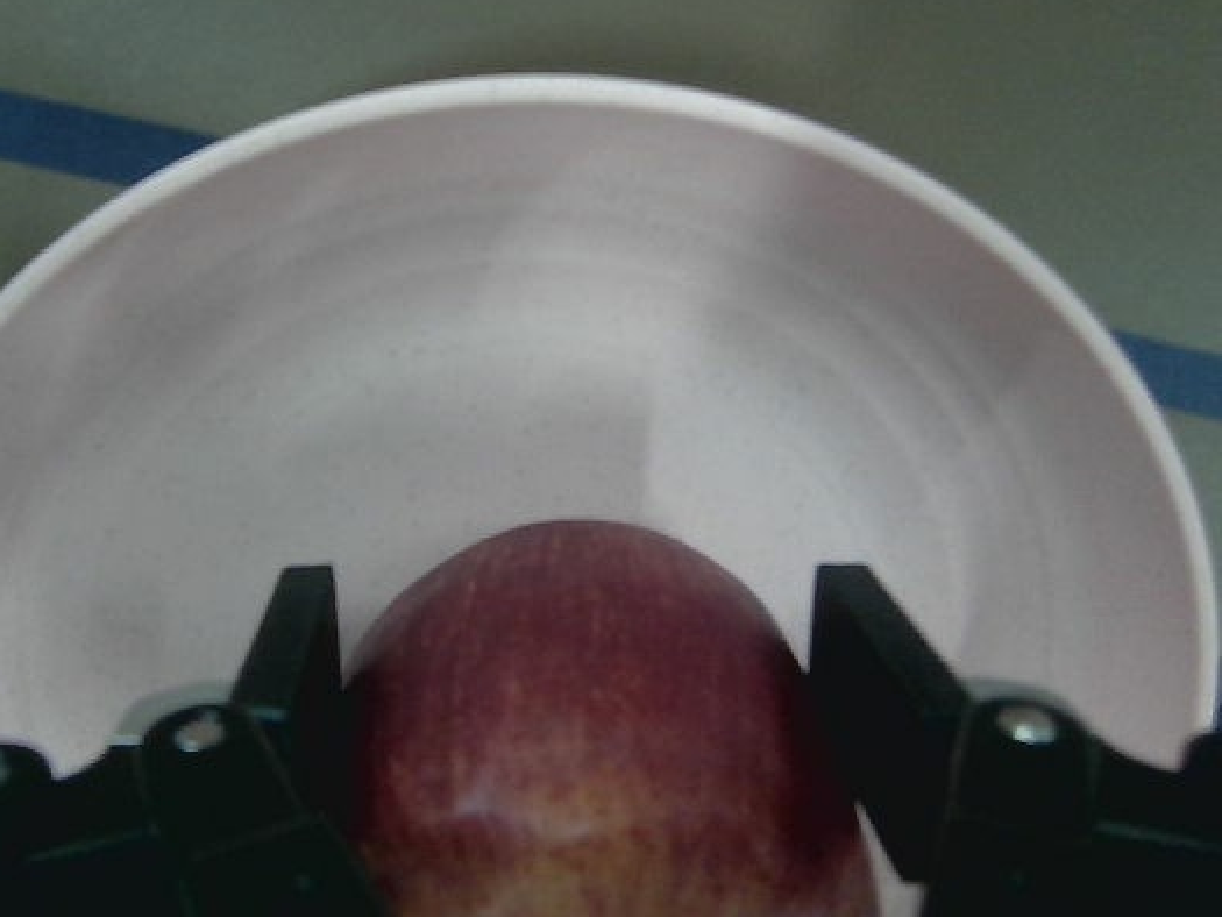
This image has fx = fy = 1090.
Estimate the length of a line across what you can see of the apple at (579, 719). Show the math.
Real span ~ 5.6 cm
Endpoints: (354, 719), (813, 719)
Apparent span = 813 - 354 = 459 px
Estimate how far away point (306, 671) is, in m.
0.124
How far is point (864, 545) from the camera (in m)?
0.172
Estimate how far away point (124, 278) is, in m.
0.140
